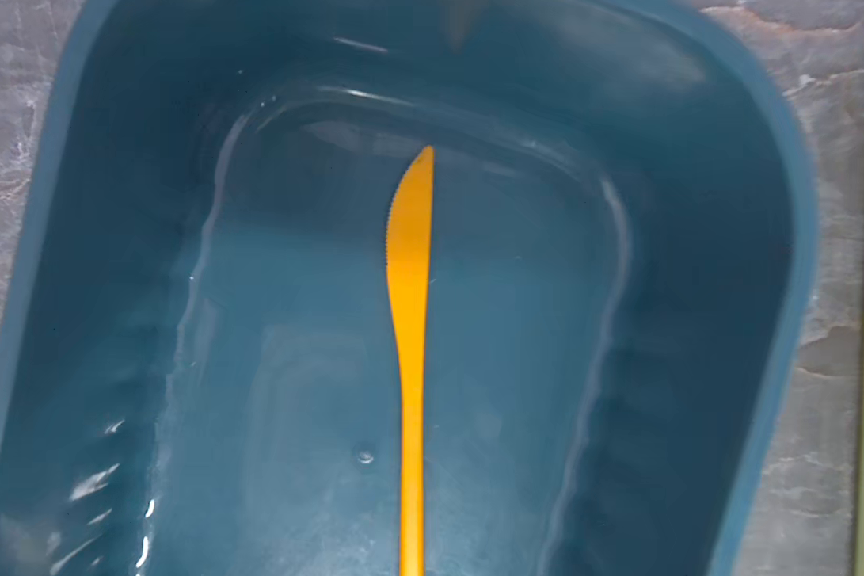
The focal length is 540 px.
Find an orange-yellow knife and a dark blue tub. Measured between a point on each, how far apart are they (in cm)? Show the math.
Orange-yellow knife: pixel (416, 188), depth: about 17.3 cm
Dark blue tub: pixel (301, 37), depth: about 15.0 cm
Difference across the image: about 4.8 cm
Depth difference = 17.3 - 15.0 = 2.3 cm
Distance = sqrt(difference across the image^2 + depth difference^2) = sqrt(4.8^2 + 2.3^2) = 5.3 cm
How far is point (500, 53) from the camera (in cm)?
14.1
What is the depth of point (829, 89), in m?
0.17
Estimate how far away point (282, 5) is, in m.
0.14
